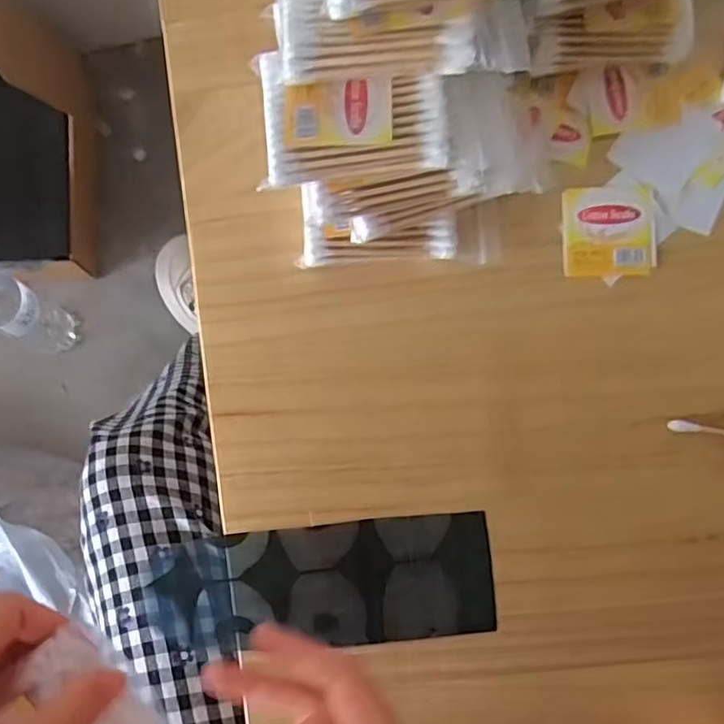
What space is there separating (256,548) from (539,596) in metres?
0.142

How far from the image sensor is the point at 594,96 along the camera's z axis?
1.138 ft

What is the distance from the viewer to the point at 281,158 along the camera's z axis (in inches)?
10.21

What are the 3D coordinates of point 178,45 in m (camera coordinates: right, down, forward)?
(-0.095, -0.155, 0.334)

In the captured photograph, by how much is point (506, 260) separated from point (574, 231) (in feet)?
0.128

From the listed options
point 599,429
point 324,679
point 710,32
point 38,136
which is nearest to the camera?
point 324,679

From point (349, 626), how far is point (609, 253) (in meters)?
0.223

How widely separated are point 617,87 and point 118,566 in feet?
1.163

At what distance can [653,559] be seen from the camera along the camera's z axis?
309 mm

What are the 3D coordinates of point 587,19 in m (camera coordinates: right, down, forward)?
(0.100, -0.152, 0.336)

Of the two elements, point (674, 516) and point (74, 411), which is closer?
point (674, 516)

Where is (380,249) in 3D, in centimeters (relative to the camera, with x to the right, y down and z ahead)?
(0.6, -5.1, 31.3)

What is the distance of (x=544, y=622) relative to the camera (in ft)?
0.975

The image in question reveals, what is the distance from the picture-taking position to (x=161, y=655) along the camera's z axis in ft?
0.975

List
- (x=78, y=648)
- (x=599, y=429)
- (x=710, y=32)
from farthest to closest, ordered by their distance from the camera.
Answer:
(x=710, y=32), (x=599, y=429), (x=78, y=648)

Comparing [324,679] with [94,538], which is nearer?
[324,679]

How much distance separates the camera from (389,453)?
0.305 m

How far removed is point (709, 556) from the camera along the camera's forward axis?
1.035ft

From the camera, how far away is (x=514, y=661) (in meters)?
0.292

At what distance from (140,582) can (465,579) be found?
0.174 metres

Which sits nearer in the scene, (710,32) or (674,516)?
(674,516)

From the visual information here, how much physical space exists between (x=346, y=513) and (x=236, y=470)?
5.9cm

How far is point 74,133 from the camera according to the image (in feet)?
2.631
